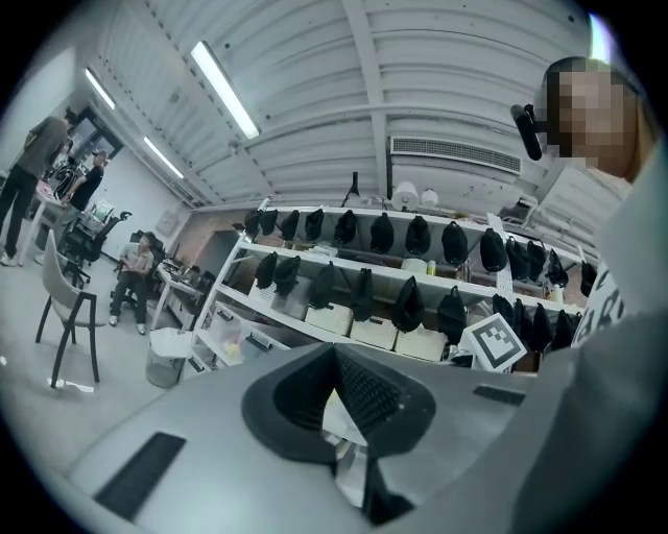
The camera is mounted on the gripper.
Find the depth of pixel [336, 186]. No need to be exact.
227 cm

is pixel [309, 164] nearer to camera compared to pixel [431, 334]
Reply YES or NO.
NO

Am I right that pixel [252, 156] is closer to the camera than pixel [464, 248], or not? Reply YES or NO.
NO

How long would a straight line from pixel [252, 156] to pixel [336, 186] be? No need to be exact.
150 cm

Along the viewing direction, how far away is pixel [363, 217]? No need to be exact.
110 cm

